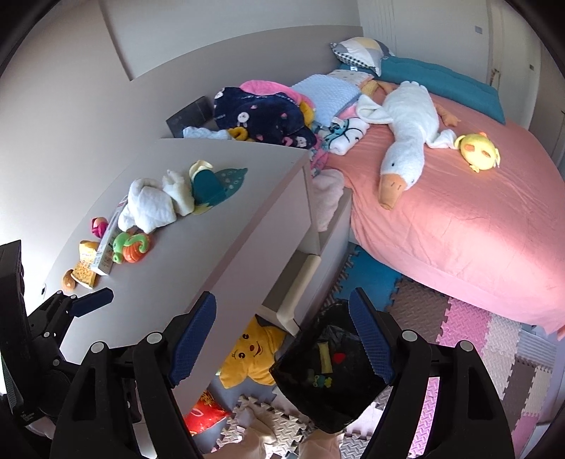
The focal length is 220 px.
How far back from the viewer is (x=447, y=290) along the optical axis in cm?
73.2

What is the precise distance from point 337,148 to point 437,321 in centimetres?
84.7

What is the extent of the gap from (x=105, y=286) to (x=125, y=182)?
0.991 feet

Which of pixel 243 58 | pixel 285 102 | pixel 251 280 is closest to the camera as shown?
pixel 251 280

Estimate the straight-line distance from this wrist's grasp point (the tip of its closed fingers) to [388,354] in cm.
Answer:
7.5

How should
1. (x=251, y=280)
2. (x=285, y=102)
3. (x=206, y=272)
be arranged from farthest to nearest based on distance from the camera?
1. (x=285, y=102)
2. (x=251, y=280)
3. (x=206, y=272)

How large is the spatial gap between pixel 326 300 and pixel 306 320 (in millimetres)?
211

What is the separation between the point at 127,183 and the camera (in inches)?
16.57

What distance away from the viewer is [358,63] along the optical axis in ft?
3.746

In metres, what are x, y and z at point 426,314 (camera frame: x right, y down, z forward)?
(0.641, 0.341, 0.763)

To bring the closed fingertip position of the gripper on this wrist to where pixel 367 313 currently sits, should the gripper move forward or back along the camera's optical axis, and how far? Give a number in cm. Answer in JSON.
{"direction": "back", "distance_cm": 4.0}

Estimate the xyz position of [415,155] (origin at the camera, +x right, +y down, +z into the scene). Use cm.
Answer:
(41.6, -25.4, 54.8)

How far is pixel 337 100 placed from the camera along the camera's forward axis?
2.380 feet

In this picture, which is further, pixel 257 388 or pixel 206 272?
pixel 257 388

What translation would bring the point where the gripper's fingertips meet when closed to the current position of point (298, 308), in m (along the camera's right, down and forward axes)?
(0.044, 0.164, 0.457)

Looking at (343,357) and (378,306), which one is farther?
(378,306)

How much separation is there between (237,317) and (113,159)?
53.7 cm

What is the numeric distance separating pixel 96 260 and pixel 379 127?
3.424 ft

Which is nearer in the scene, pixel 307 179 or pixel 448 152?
pixel 307 179

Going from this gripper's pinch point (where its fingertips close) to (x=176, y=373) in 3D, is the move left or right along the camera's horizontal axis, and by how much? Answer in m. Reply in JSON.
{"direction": "left", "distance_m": 0.039}

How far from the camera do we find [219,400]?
2.402ft

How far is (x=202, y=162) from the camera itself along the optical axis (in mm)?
286

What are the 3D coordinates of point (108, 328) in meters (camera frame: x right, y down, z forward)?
(-0.239, 0.126, 0.208)

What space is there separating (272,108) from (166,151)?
299 millimetres

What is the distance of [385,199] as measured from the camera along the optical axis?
1.895ft

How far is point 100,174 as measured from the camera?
1.371 feet

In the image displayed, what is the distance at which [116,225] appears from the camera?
11.48 inches
